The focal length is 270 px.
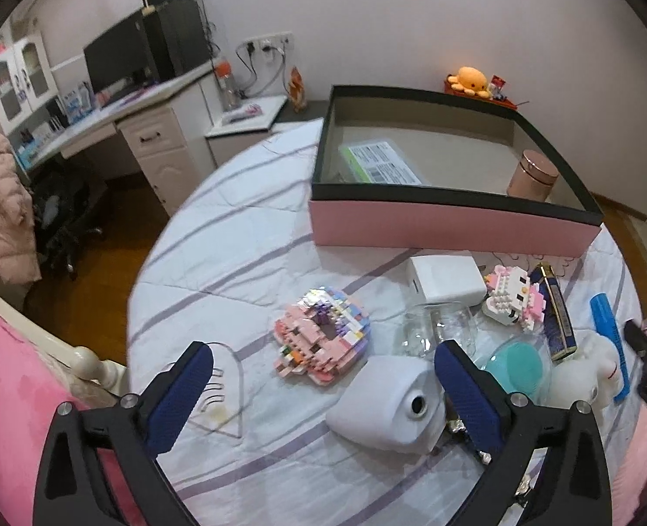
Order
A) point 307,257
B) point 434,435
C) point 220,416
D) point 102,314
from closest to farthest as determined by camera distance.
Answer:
point 434,435 < point 220,416 < point 307,257 < point 102,314

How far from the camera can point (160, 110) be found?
0.732 m

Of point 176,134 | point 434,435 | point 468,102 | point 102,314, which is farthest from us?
point 102,314

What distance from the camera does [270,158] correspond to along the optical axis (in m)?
0.296

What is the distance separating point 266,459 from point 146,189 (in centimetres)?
202.0

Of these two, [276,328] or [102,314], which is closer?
[276,328]

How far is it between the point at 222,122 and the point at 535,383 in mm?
1305

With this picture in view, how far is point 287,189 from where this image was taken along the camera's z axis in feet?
0.845

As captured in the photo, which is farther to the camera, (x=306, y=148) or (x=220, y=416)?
(x=306, y=148)

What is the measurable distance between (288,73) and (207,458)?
1.415 m

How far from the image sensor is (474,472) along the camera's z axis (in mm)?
102

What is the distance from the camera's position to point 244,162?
29.7 cm

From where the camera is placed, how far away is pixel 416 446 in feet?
0.323

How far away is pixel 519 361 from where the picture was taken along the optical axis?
12.0 cm

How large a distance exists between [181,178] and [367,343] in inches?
45.24

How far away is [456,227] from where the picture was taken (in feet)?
0.596

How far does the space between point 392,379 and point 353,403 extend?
23 mm

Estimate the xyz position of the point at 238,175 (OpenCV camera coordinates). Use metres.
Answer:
(-0.095, -0.099, 0.281)

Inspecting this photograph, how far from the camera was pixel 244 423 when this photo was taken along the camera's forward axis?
0.133 m

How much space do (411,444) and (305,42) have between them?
1.395 metres

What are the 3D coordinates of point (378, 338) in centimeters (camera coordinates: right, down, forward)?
(3.5, 4.8, 16.3)

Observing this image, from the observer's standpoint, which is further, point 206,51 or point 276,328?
point 206,51

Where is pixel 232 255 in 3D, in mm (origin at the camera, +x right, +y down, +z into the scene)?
(-74, -6, 210)
